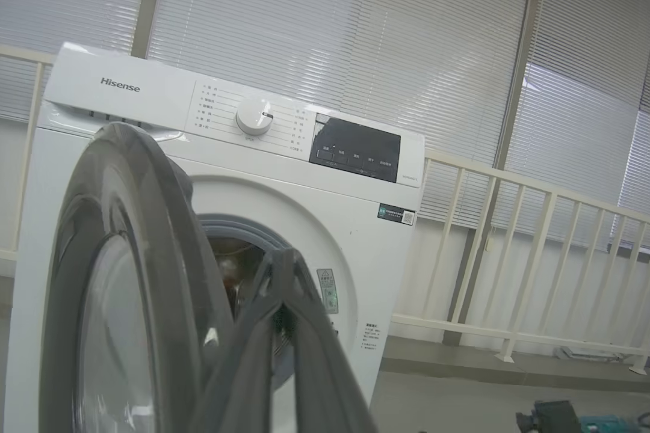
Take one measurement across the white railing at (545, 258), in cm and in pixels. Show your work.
Real size ≈ 75.2 cm
Opposite edges: (522, 340), (565, 189)
Apparent size = √((565 - 522)² + (340 - 189)²) = 157 px
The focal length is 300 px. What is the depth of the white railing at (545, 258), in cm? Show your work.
Depth = focal length · real size / apparent size = 300 · 75.2 / 157 = 143.7 cm
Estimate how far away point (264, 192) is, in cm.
45.9
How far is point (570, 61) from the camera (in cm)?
142.6
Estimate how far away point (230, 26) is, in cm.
121.3
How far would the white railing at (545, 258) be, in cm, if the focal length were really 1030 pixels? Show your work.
Depth = focal length · real size / apparent size = 1030 · 75.2 / 157 = 493.4 cm
